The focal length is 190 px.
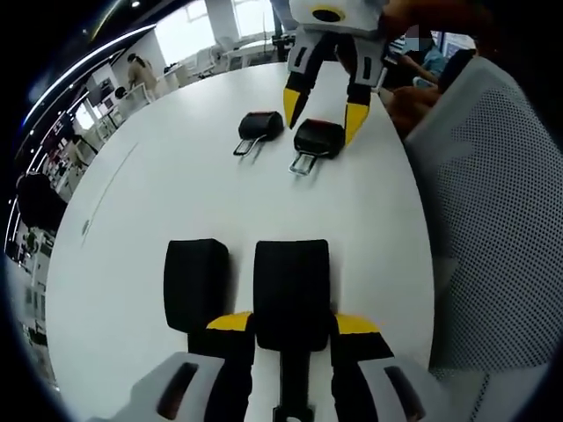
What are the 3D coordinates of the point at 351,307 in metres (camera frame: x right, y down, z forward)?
(0.046, 0.063, 0.127)

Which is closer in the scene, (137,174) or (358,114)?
(358,114)

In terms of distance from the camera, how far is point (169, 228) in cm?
17.7

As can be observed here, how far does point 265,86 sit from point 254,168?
10.87 inches

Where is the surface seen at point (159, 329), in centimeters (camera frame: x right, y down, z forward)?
(-12.6, 10.1, 12.7)

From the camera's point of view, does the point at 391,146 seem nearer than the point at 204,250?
No

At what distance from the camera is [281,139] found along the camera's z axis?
0.221m

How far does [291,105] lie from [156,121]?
0.410 m

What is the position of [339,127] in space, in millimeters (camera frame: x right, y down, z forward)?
(58, -113, 193)

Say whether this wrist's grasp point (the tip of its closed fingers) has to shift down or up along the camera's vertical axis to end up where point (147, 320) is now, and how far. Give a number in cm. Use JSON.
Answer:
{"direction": "down", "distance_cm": 4.0}

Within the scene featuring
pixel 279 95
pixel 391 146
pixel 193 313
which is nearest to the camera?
pixel 193 313

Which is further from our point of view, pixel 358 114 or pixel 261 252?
pixel 358 114

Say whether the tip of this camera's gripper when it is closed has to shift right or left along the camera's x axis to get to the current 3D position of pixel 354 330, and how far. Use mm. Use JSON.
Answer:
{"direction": "right", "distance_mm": 28}

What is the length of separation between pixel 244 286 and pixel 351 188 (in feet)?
0.436

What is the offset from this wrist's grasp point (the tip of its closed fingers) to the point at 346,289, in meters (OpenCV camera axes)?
(0.039, -0.008, 0.018)

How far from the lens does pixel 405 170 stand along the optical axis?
182mm

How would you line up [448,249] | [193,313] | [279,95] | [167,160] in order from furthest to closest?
[279,95]
[167,160]
[448,249]
[193,313]

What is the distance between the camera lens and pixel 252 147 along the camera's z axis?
0.213 m

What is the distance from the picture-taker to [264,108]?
270 millimetres

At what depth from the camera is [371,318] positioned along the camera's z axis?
121mm

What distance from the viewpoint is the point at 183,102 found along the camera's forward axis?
37.3cm

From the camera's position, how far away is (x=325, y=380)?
0.335 ft

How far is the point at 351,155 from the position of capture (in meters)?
0.197

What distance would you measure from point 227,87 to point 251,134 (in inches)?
11.86

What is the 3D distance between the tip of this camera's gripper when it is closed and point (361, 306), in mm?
52

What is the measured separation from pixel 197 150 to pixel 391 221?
0.263m

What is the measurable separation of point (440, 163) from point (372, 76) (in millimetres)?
123
